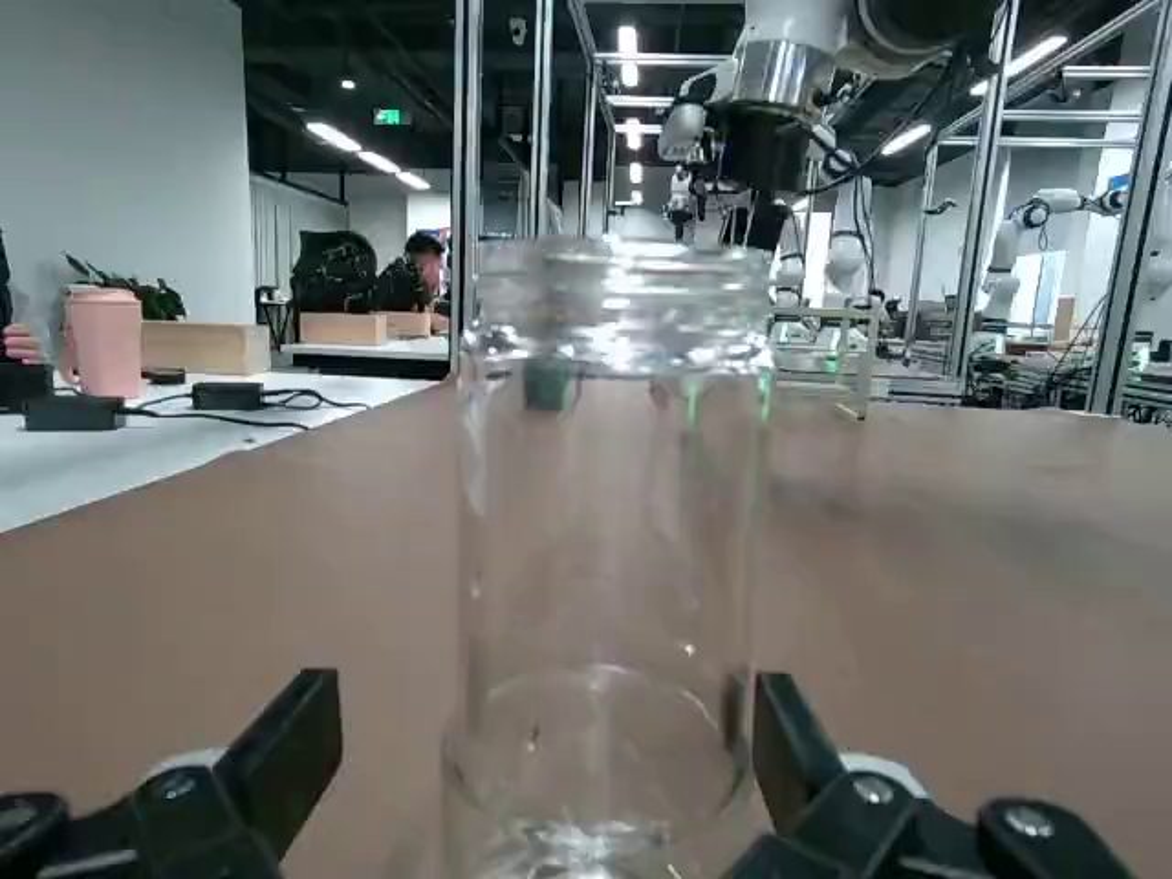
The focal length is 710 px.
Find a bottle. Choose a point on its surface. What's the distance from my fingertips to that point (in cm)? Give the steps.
Where the fingertips would meet: at (551, 680), depth ≈ 15.6 cm
Bottle: at (616, 370), depth ≈ 10.5 cm
Forward = object depth − fingertip depth = 10.5 − 15.6 = -5.1 cm
Right of the fingertips ≈ 1.2 cm
Down from the fingertips ≈ -6.2 cm
Distance = √(forward² + right² + down²) = √((-5.1)² + 1.2² + (-6.2)²) = 8.1 cm
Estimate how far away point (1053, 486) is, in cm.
67.0
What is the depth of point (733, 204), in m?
0.554
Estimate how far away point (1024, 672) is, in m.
0.307
